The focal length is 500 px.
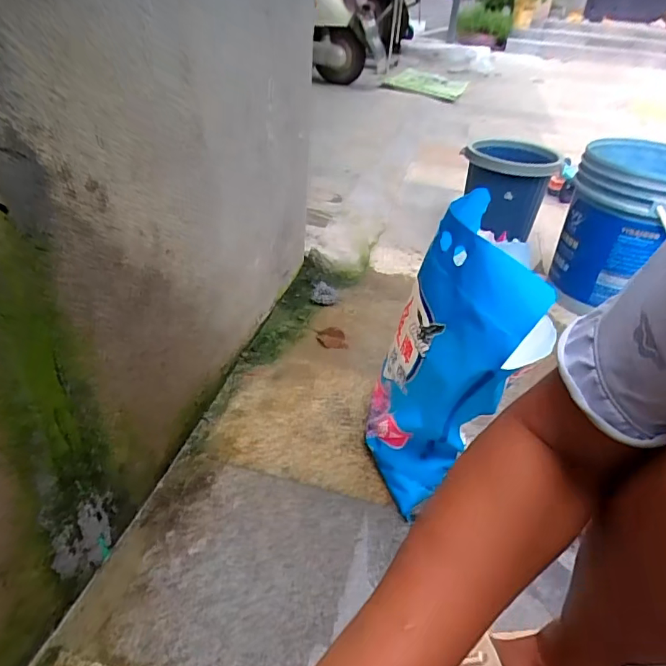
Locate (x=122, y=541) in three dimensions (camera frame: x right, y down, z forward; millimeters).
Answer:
(-283, 279, 668)

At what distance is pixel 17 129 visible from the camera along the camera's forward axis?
0.390 metres

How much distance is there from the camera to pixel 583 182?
1070 millimetres

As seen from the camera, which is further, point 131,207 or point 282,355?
point 282,355

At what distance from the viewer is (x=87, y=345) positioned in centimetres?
52.9

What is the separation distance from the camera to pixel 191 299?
73.6cm

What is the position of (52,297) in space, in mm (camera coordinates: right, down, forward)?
(-263, -33, 466)

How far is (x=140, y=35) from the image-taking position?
495 millimetres

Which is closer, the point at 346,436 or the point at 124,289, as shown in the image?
the point at 124,289

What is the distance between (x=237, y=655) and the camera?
56.6cm

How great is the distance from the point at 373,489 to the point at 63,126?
0.612m

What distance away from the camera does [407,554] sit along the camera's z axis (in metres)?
0.302

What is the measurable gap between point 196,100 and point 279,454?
0.530m

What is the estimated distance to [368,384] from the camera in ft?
3.138

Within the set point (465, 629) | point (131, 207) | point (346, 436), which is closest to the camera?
point (465, 629)

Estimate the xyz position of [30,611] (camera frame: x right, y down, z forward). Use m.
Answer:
(-0.319, 0.293, 0.524)

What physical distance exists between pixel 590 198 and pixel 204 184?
33.66 inches

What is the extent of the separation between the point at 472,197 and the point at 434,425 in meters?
0.318

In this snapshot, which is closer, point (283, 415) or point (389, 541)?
point (389, 541)

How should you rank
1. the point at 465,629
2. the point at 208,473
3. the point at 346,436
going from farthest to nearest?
the point at 346,436, the point at 208,473, the point at 465,629

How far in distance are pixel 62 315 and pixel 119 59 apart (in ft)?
0.828

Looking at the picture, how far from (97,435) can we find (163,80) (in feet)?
1.330

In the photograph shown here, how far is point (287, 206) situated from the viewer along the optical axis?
3.441 ft
